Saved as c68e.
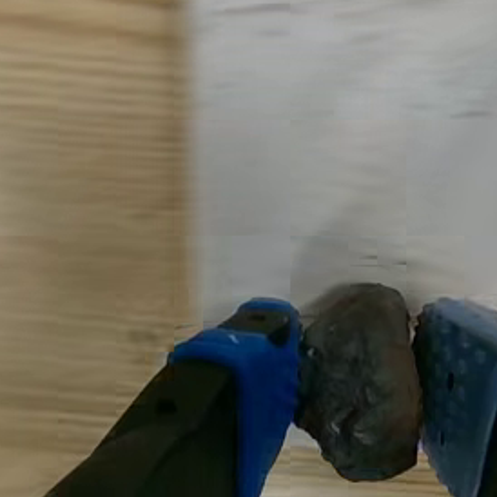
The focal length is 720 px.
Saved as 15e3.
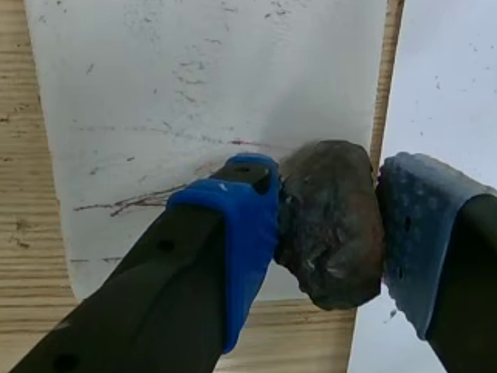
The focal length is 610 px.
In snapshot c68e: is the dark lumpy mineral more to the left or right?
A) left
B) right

B)

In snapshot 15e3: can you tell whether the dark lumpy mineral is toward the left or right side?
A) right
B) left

A)

